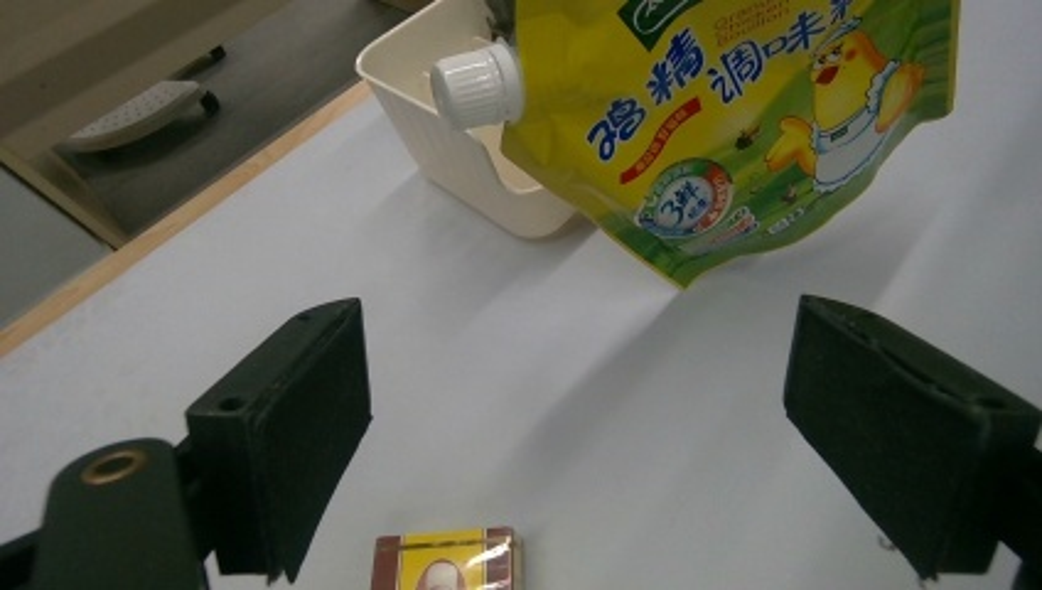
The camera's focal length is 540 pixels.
**Question:** Seen in the photo, is the white cap seen at <477, 84> positioned left or right of the pouch?
**Answer:** Left.

**Question:** Which way, left or right, should the pouch be dragged across the image to reach the box seen at <446, 561>?
**Answer:** Left.

**Question:** Looking at the gripper camera image, is the white cap seen at <477, 84> wider than 1 centimeter? Yes or no?
**Answer:** Yes.

**Question:** Seen from the camera, does the box seen at <446, 561> have to move closer or farther to get over to the white cap seen at <477, 84>?
**Answer:** Closer.

**Question:** Starting at the box seen at <446, 561> in the picture, would you move down or up to reach the pouch?
**Answer:** Up.

**Question:** In this photo, which way must the white cap seen at <477, 84> travel vertically to reach the box seen at <446, 561>: up or down?
**Answer:** Down.

